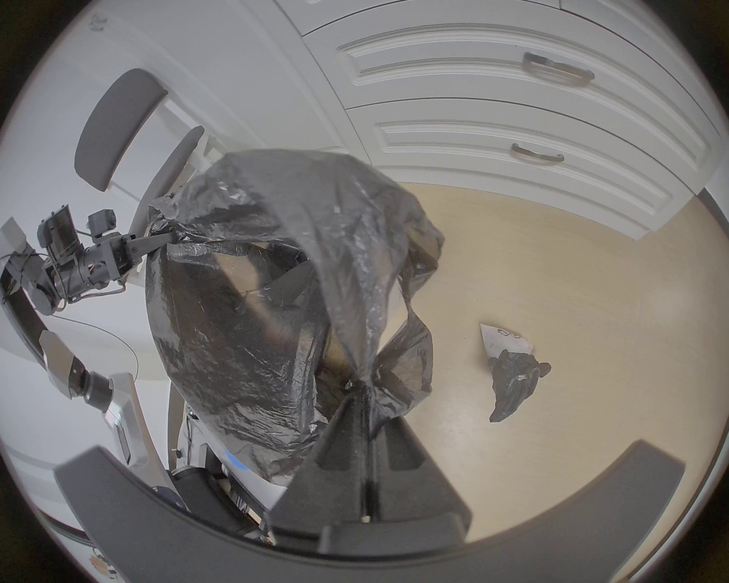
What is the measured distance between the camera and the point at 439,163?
1.337ft

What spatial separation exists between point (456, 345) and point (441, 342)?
0.113 feet

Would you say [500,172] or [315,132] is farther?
[315,132]

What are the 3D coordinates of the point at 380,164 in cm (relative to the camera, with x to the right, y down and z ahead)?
(4.4, -34.9, 48.6)

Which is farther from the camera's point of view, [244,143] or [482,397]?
[244,143]

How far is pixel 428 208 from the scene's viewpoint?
0.49m

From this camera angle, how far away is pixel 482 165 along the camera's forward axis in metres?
0.36

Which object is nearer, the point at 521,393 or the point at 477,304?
the point at 521,393

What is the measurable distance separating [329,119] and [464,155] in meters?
0.33

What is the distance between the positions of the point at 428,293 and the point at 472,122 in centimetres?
37.1

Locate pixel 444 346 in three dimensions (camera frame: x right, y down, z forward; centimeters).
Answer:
(17.3, 12.0, 40.0)

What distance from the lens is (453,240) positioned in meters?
0.45

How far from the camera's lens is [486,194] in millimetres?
437

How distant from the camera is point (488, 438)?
311 mm

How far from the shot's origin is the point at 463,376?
0.37 meters

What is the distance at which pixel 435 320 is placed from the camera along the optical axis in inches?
16.59

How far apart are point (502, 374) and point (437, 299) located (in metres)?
0.22

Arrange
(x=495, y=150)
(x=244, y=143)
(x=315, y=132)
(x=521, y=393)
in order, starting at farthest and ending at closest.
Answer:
(x=244, y=143) > (x=315, y=132) > (x=495, y=150) > (x=521, y=393)

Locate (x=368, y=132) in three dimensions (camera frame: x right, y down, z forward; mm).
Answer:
(9, -374, 386)

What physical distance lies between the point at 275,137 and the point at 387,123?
1.173 feet

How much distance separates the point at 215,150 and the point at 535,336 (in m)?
1.06

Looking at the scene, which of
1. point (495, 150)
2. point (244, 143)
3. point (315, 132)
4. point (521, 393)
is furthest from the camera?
point (244, 143)

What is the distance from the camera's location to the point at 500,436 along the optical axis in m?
0.30
